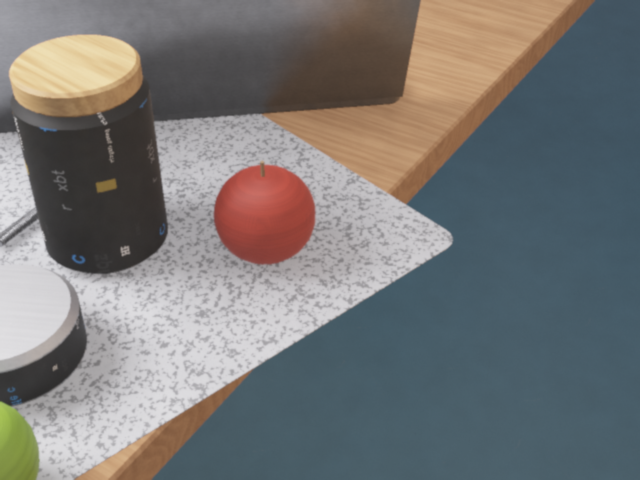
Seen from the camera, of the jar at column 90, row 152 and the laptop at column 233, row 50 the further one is the laptop.
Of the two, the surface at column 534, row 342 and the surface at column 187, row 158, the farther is the surface at column 534, row 342.
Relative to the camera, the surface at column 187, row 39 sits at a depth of 64 centimetres.
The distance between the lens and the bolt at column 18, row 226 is 60 centimetres.
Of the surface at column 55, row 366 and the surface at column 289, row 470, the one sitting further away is the surface at column 289, row 470.
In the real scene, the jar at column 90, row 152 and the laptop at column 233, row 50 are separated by 18 centimetres, point to point.
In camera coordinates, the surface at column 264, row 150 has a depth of 68 centimetres.
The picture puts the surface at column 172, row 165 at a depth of 67 centimetres.
